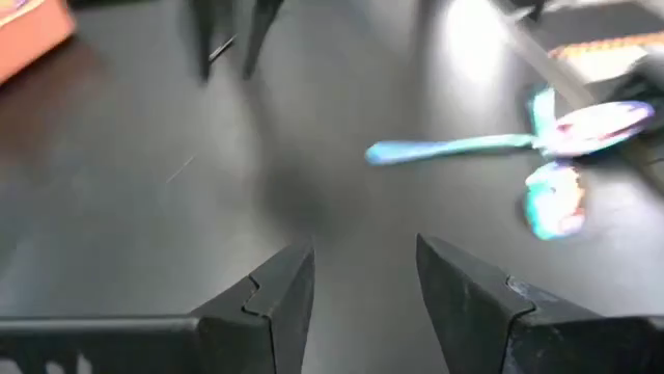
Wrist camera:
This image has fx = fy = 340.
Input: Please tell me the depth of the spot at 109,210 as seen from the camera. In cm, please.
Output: 26.0 cm
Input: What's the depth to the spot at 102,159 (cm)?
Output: 29.6 cm
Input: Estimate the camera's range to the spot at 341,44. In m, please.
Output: 0.397 m
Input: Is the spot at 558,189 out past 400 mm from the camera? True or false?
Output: False
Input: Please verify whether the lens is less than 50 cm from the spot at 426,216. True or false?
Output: True
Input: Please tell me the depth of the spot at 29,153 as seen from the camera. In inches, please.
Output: 12.1 in
